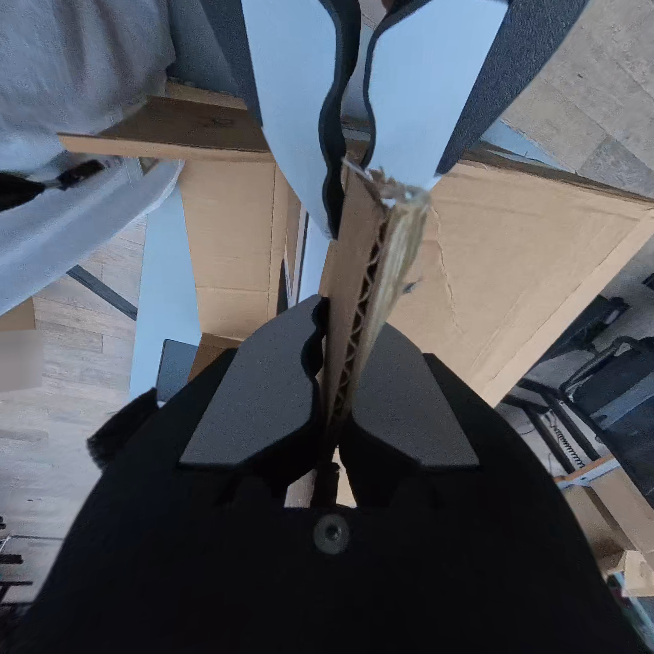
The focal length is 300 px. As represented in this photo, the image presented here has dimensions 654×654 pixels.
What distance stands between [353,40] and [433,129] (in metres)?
0.033

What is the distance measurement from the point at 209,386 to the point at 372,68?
0.093m

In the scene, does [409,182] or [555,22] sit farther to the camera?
[409,182]

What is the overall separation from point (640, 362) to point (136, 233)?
248.6cm

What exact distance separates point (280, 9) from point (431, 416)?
0.107 meters

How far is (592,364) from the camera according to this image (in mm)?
1605

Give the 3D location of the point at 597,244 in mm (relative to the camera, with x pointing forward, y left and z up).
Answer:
(317, -294, 90)

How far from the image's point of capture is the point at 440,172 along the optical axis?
93 millimetres

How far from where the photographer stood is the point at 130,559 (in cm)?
4.8

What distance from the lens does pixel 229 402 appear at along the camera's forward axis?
7.7 cm

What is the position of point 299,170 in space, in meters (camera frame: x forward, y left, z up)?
(0.111, 0.010, 0.057)

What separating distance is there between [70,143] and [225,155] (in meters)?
0.081

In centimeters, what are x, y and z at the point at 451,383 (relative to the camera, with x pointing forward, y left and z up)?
(8.2, -3.4, -1.5)

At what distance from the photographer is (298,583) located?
0.044m

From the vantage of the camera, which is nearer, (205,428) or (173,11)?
(205,428)

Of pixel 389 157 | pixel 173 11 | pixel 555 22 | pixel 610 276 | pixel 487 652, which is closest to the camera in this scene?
pixel 487 652

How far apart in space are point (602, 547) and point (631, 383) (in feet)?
3.359

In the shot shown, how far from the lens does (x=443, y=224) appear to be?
292mm

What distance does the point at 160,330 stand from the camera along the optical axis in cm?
73.9

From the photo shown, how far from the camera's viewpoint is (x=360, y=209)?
0.225 ft

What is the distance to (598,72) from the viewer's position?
1139mm

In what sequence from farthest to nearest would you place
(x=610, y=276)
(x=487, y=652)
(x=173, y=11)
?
(x=173, y=11) → (x=610, y=276) → (x=487, y=652)
